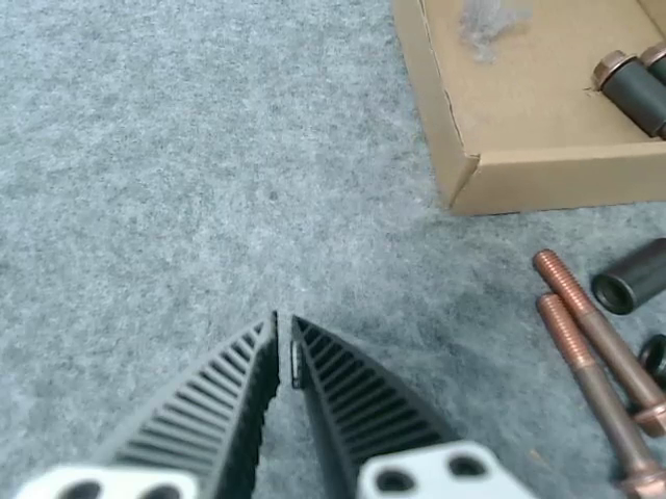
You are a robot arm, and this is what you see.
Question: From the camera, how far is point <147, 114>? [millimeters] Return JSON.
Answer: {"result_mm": 215}

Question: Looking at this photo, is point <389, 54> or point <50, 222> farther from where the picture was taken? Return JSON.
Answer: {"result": "point <389, 54>"}

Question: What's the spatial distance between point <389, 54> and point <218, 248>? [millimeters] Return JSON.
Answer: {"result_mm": 128}

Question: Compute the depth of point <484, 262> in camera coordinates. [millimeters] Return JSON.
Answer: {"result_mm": 183}

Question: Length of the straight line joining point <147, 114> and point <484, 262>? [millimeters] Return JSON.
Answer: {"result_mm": 161}

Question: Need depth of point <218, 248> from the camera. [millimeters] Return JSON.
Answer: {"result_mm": 185}

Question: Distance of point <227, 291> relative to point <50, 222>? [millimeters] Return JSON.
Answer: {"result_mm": 80}

